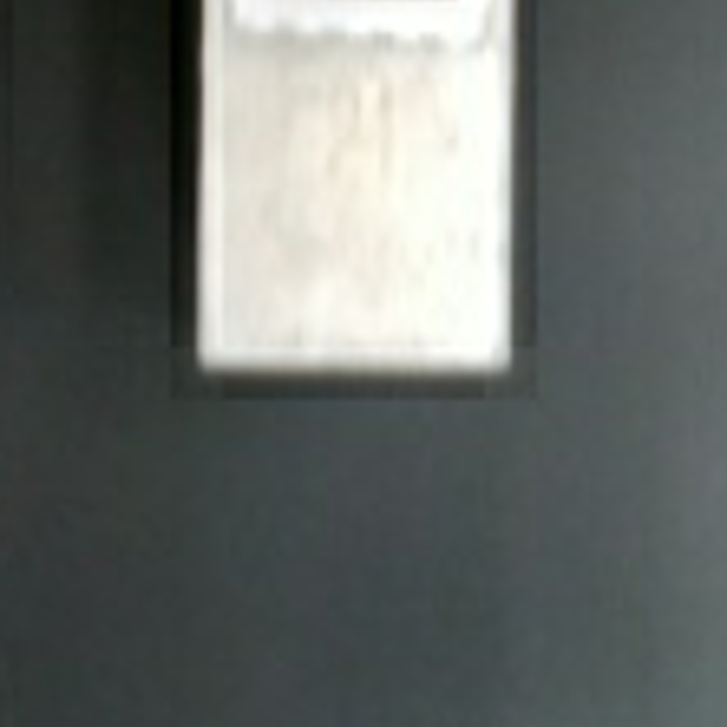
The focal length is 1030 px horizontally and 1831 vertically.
pixel (383, 723) depth estimate (centimeters):
13.4
pixel (599, 193) range from camera (centimeters):
13.1
distance camera to pixel (370, 121) (centimeters):
9.8
camera-to-pixel (55, 225) distance (centimeters):
12.6
pixel (94, 147) distance to camera (centimeters):
12.5
camera depth of pixel (527, 553) (centimeters):
13.4
dist pixel (592, 599) to pixel (55, 225) (centimeters):
7.3
depth to pixel (592, 599) (centimeters):
13.5
